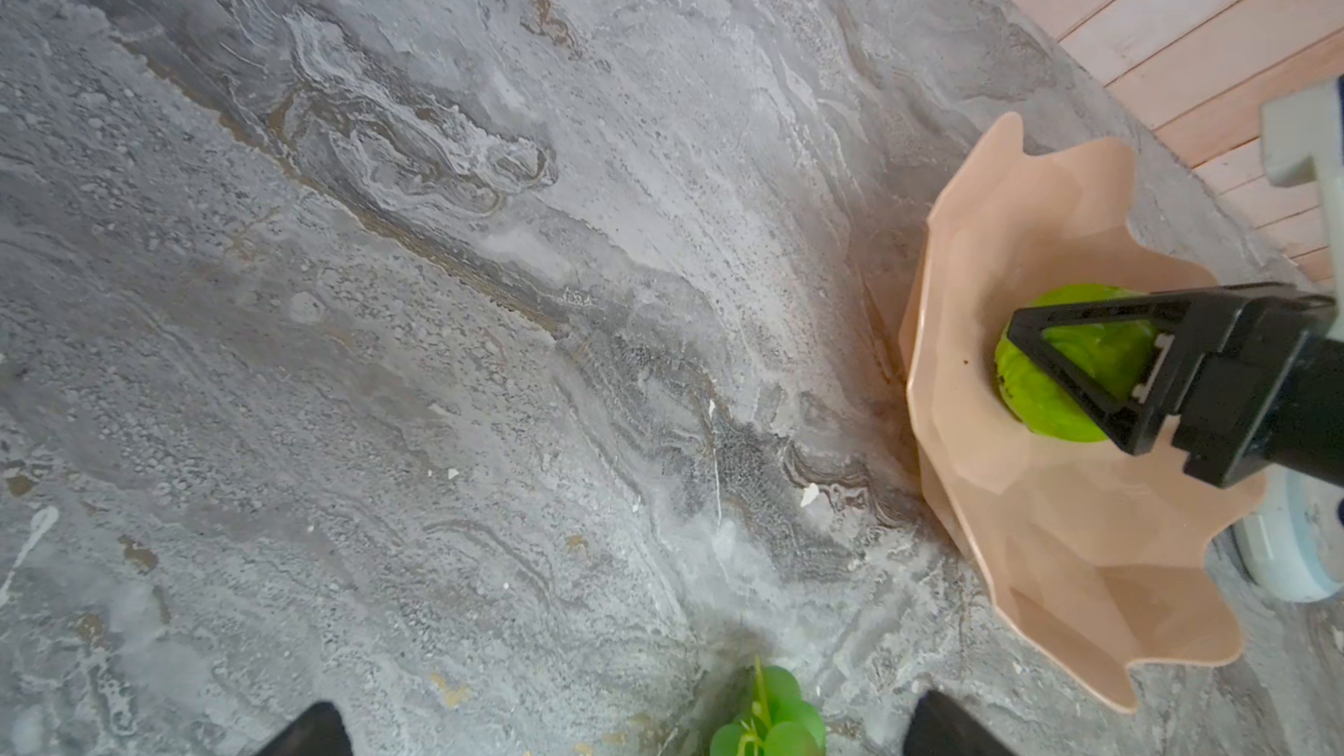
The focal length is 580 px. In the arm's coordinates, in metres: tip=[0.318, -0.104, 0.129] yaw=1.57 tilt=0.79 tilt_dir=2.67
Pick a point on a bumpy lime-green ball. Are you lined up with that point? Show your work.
Bumpy lime-green ball: pixel (1112, 348)
Spot straight below the gripper: (487, 626)
Error right in the picture: about 0.242 m
Error up in the picture: about 0.101 m
Picture right, in the arm's axes = (cos(yaw), sin(yaw)) = (cos(1.57), sin(1.57)) = (0.001, 1.000)
Picture up, in the arm's axes = (-sin(yaw), cos(yaw)) = (-1.000, 0.001)
Move = error right * picture right + error up * picture up = 0.242 * (0.001, 1.000) + 0.101 * (-1.000, 0.001) = (-0.101, 0.242) m
Goal = tip + move = (0.318, -0.104) + (-0.101, 0.242) = (0.217, 0.138) m
Length of the move = sqrt((-0.101)^2 + 0.242^2) = 0.262 m
Lined up (within 0.02 m)? 0.262 >= 0.02, so no
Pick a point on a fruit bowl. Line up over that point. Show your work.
Fruit bowl: pixel (1082, 526)
Spot straight below the gripper: (487, 626)
Error right in the picture: about 0.305 m
Error up in the picture: about 0.032 m
Picture right, in the arm's axes = (cos(yaw), sin(yaw)) = (cos(1.57), sin(1.57)) = (0.001, 1.000)
Picture up, in the arm's axes = (-sin(yaw), cos(yaw)) = (-1.000, 0.001)
Move = error right * picture right + error up * picture up = 0.305 * (0.001, 1.000) + 0.032 * (-1.000, 0.001) = (-0.032, 0.305) m
Goal = tip + move = (0.318, -0.104) + (-0.032, 0.305) = (0.286, 0.201) m
Length of the move = sqrt((-0.032)^2 + 0.305^2) = 0.307 m
Already lined up (within 0.02 m)? 0.307 >= 0.02, so no
